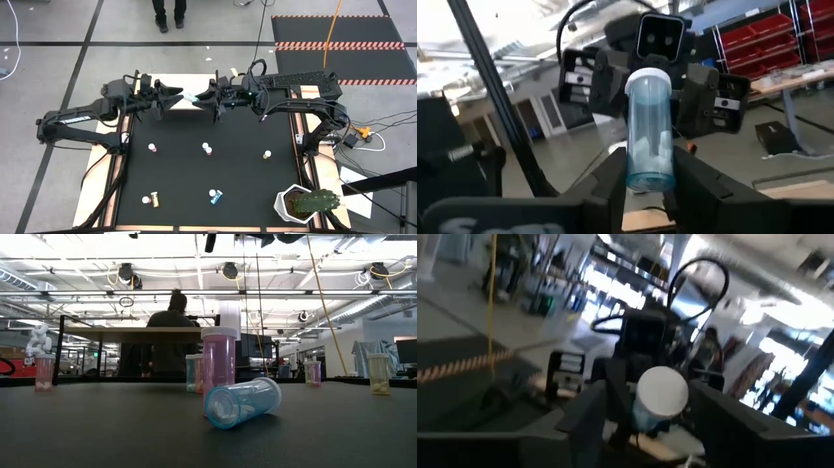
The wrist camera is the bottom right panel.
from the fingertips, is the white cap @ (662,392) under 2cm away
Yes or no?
Yes
